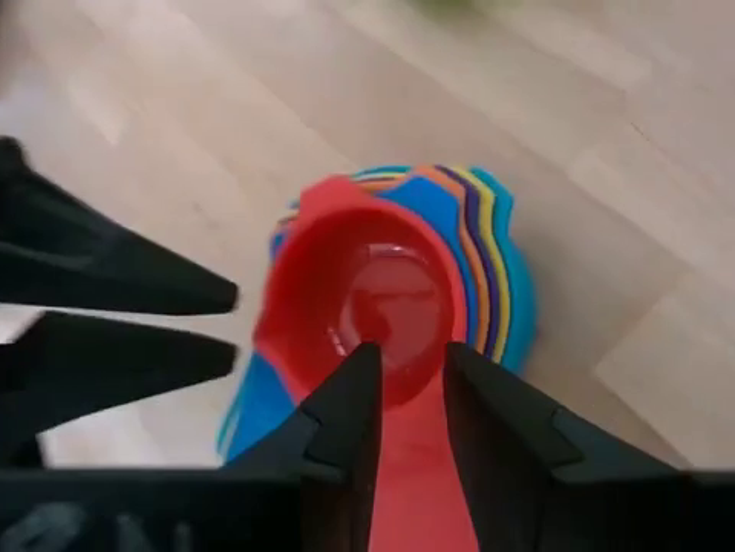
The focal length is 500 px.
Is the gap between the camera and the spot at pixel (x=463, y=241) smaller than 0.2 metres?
Yes
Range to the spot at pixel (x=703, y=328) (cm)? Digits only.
15.5
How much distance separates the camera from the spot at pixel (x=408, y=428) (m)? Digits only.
0.131
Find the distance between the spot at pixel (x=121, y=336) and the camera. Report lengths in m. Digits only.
0.135
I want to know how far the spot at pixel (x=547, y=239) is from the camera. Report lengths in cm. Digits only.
18.1
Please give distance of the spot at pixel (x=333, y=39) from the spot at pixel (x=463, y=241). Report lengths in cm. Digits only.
15.2
